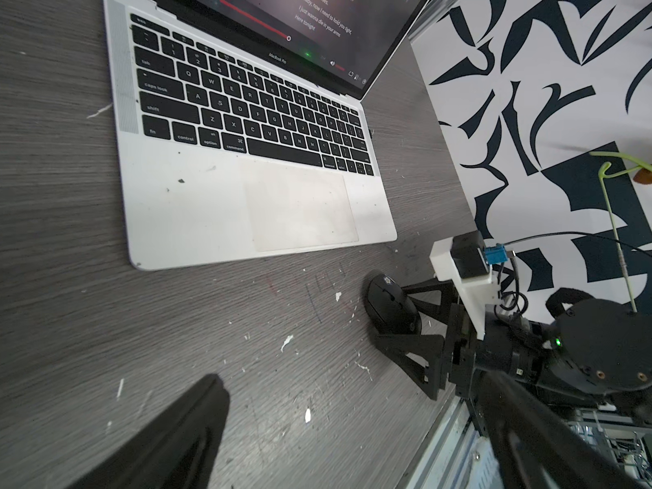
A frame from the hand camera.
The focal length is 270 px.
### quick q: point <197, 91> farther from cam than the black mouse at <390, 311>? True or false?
False.

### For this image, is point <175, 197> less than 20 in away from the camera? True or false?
True.

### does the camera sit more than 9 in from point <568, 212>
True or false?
True.

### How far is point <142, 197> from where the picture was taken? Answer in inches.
I'd say 7.7 in.

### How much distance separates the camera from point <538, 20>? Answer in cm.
Somewhere near 55.2 cm.

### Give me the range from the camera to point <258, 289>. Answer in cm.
Somewhere near 24.1 cm.

